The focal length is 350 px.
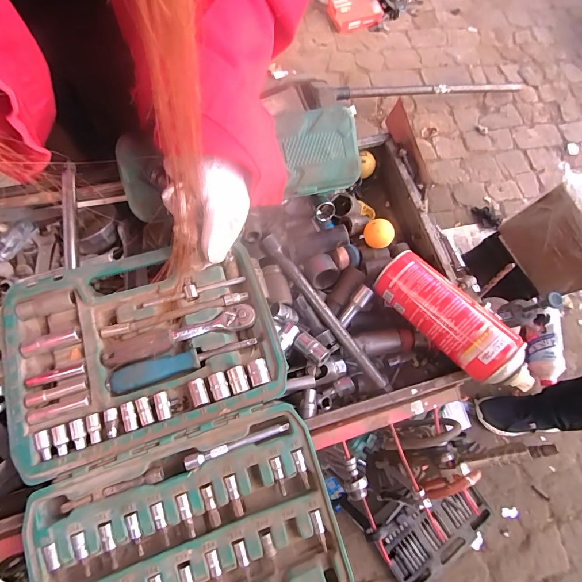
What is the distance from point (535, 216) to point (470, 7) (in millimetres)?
1456

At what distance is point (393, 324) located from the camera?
44.5 cm

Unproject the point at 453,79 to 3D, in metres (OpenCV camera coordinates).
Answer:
(0.717, -0.935, 1.558)

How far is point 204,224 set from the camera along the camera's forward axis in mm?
352

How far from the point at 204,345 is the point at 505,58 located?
6.801 feet

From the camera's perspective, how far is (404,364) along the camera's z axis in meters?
0.45

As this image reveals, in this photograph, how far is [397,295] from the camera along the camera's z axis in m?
0.41

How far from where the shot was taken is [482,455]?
406mm

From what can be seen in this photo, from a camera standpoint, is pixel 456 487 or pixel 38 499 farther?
pixel 456 487

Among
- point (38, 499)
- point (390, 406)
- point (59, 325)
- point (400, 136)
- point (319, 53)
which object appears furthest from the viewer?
point (319, 53)

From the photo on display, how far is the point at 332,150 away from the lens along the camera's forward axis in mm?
442

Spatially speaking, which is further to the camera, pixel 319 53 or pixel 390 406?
pixel 319 53

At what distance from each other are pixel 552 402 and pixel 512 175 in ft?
3.02

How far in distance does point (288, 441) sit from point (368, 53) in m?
1.76

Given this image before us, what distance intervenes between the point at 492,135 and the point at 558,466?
1277 millimetres

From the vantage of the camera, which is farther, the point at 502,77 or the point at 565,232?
the point at 502,77

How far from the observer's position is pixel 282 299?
438 mm

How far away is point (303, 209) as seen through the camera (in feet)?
1.66

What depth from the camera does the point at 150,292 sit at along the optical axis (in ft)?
1.24

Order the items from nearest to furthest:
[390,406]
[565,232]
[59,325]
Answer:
[59,325]
[390,406]
[565,232]

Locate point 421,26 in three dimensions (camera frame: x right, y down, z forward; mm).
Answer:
(614, -1246, 1666)

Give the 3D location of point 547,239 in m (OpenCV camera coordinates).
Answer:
(0.719, -0.144, 0.991)

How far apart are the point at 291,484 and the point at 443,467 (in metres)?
0.20
